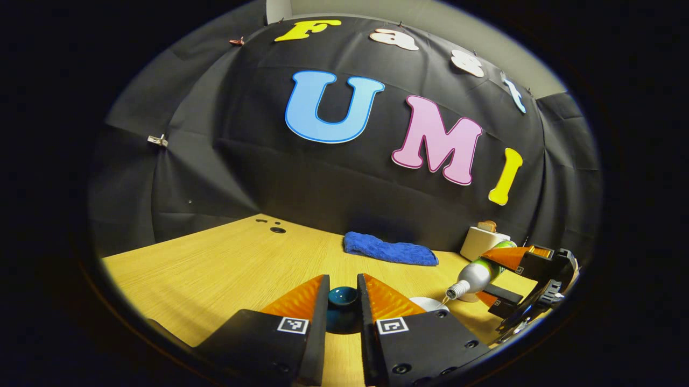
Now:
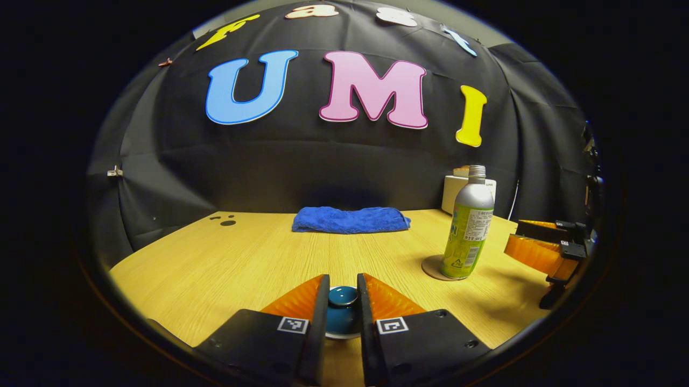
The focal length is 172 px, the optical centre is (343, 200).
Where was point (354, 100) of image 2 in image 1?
[422, 150]
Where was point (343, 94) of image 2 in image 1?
[414, 142]
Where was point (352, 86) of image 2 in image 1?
[423, 136]
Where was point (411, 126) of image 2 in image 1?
[458, 182]
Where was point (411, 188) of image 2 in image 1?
[442, 232]
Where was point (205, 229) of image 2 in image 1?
[255, 231]
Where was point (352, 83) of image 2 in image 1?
[424, 133]
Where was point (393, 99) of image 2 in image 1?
[451, 155]
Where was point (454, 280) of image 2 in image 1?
[469, 306]
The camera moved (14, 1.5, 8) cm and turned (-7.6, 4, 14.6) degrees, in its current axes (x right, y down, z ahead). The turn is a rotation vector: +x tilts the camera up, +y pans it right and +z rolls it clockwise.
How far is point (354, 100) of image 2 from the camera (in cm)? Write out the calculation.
In image 1: (422, 150)
Lens distortion: too large to triangulate
Depth ≈ 45.1 cm
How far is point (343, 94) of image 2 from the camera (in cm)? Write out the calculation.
In image 1: (414, 142)
Lens distortion: too large to triangulate
Depth ≈ 43.9 cm
